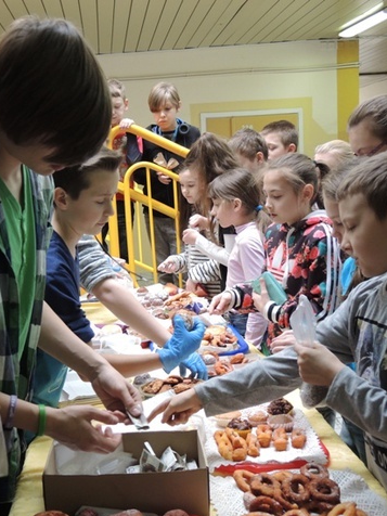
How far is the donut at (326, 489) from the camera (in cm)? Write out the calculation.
Edge pixels: (309, 491), (340, 491)
Real span ≈ 6.6 cm
Span in pixels = 340 - 309 = 31 px
Focal length ≈ 620 px
Distance = focal length * real span / span in pixels = 620 * 6.6 / 31 = 132.0 cm
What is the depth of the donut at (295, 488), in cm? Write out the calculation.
Edge pixels: (299, 474), (299, 505)
Real span ≈ 7.1 cm
Span in pixels = 505 - 474 = 31 px
Distance = focal length * real span / span in pixels = 620 * 7.1 / 31 = 142.0 cm
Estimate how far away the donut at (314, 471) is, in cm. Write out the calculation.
Edge pixels: (299, 472), (327, 469)
Real span ≈ 6.4 cm
Span in pixels = sqrt((327 - 299)^2 + (472 - 469)^2) = 28 px
Distance = focal length * real span / span in pixels = 620 * 6.4 / 28 = 141.7 cm
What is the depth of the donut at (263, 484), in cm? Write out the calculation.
Edge pixels: (249, 485), (280, 485)
Real span ≈ 6.8 cm
Span in pixels = 280 - 249 = 31 px
Distance = focal length * real span / span in pixels = 620 * 6.8 / 31 = 136.0 cm
